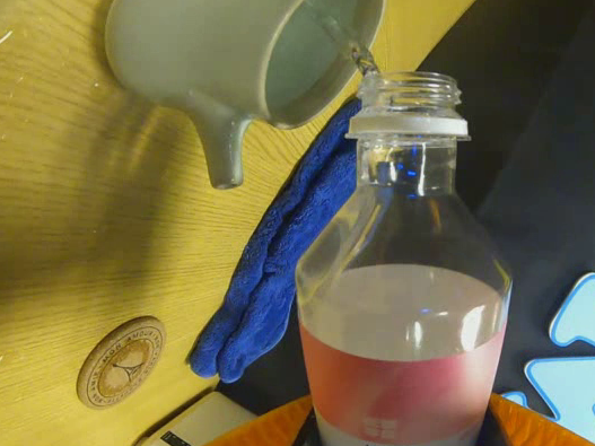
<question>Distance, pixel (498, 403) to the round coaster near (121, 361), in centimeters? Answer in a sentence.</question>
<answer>Measured point to point, pixel (498, 403) and the round coaster near (121, 361) are 20.9 cm apart.</answer>
